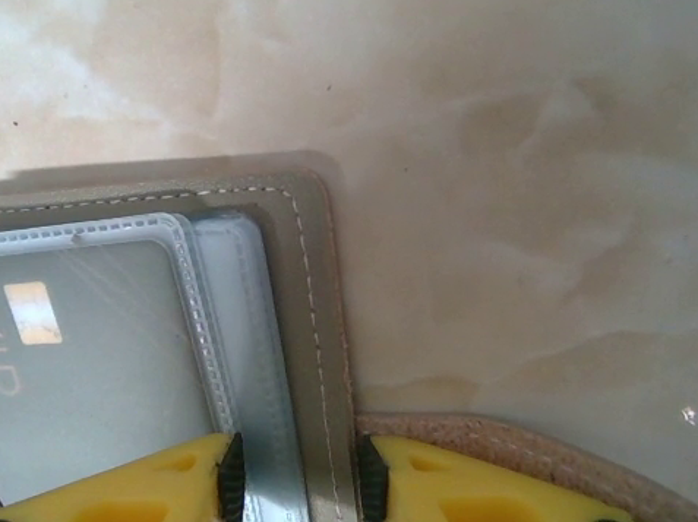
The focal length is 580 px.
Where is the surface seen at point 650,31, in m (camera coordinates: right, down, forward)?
(0.034, -0.026, 0.066)

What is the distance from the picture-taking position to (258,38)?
7.7 cm

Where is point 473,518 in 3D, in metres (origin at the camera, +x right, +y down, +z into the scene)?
(0.015, 0.032, 0.074)

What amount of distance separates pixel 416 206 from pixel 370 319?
1.9cm

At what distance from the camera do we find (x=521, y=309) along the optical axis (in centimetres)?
8.1

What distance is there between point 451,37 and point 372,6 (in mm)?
11

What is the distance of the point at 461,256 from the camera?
8.0 centimetres

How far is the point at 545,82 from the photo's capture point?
0.071 metres

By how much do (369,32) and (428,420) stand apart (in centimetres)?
5.7

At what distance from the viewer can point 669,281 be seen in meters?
0.075

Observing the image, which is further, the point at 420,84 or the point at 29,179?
the point at 29,179

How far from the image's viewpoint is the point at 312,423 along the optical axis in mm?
92

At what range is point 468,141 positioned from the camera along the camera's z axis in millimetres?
75

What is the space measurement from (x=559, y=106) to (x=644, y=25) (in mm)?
12

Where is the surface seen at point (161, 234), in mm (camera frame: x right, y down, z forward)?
(-28, -4, 84)

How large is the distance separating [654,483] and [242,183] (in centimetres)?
7.2

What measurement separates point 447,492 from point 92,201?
69 millimetres

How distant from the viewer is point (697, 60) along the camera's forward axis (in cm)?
6.6

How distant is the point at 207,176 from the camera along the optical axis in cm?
8.6
